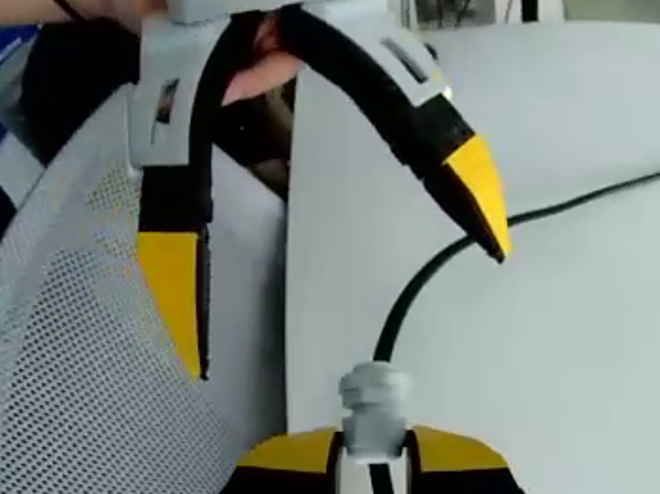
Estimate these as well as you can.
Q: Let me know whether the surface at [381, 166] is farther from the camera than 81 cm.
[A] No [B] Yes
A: [A]
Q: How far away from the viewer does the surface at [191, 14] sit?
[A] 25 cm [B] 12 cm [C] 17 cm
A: [B]
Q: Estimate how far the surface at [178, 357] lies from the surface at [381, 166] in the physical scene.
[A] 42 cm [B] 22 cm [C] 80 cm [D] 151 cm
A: [B]
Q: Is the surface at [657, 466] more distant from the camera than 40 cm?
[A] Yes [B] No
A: [B]
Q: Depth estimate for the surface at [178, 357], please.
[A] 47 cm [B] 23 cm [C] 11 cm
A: [B]
